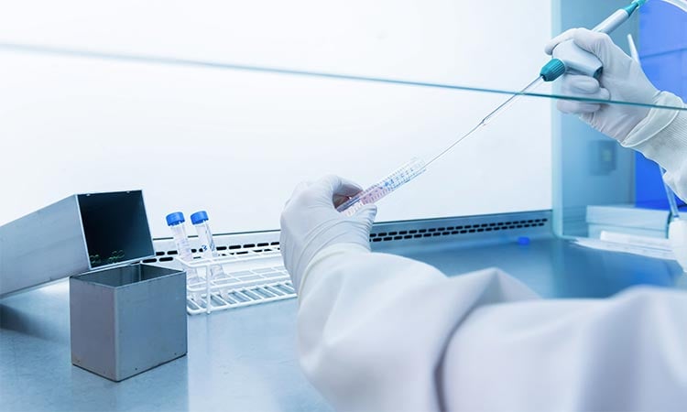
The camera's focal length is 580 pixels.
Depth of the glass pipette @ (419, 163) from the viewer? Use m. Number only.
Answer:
0.638
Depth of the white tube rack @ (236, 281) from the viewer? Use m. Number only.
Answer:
0.748
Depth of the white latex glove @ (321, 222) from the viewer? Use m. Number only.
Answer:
0.508
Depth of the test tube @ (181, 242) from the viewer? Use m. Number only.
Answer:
0.698
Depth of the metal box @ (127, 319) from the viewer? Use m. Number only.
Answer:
0.482
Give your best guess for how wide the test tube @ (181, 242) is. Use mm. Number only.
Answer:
16
